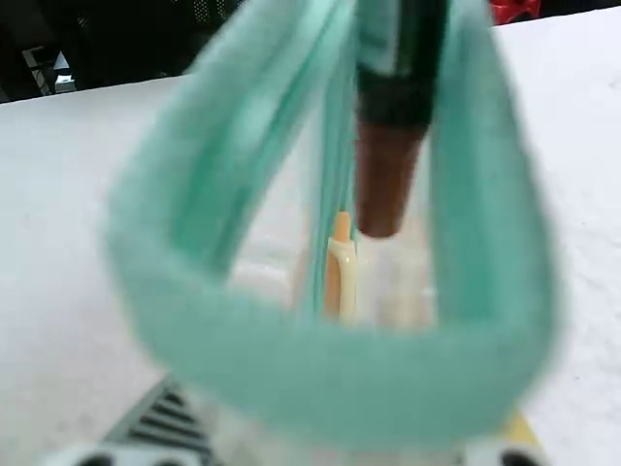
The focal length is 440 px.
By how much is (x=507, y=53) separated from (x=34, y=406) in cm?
54.9

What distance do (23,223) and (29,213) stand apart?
1.1 centimetres

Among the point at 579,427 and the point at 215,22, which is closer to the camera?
the point at 579,427

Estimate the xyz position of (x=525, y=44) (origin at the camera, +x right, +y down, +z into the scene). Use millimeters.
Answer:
(255, -223, 521)

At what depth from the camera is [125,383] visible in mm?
242

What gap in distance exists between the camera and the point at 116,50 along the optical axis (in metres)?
0.577

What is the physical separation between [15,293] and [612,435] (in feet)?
1.171

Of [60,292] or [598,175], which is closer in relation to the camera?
[60,292]

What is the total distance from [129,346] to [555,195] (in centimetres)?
32.4

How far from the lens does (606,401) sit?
0.234 metres

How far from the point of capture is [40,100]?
43.9 cm

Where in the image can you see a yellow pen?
(340, 277)

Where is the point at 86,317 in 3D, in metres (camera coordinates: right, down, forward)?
(-0.138, 0.052, 0.271)

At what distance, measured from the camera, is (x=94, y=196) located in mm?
347

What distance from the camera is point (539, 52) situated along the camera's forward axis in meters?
0.508

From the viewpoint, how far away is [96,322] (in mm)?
269

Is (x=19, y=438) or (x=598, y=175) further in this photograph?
(x=598, y=175)

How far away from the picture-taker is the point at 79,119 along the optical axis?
417mm
